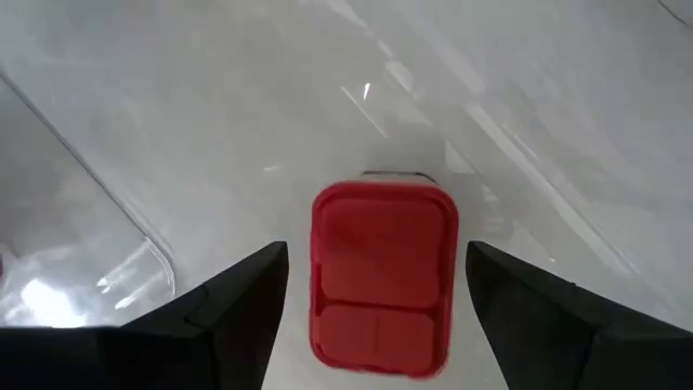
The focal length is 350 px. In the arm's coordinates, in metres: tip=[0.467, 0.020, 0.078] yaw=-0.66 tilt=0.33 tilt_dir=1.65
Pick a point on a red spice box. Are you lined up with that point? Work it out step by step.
Red spice box: pixel (383, 274)
Spot straight below the gripper: (381, 259)
Offset right in the picture: about 0.001 m
Offset up in the picture: about -0.004 m
Picture right, in the arm's axes = (cos(yaw), sin(yaw)) = (cos(-0.66), sin(-0.66)) = (0.790, -0.613)
Picture up, in the arm's axes = (-sin(yaw), cos(yaw)) = (0.613, 0.790)
Move = offset right * picture right + offset up * picture up = 0.001 * (0.790, -0.613) + (-0.004) * (0.613, 0.790) = (-0.002, -0.004) m
Goal = tip + move = (0.467, 0.020) + (-0.002, -0.004) = (0.465, 0.016) m
Length of the move = sqrt((-0.002)^2 + (-0.004)^2) = 0.004 m
Lined up (within 0.02 m)? 0.004 < 0.02, so yes
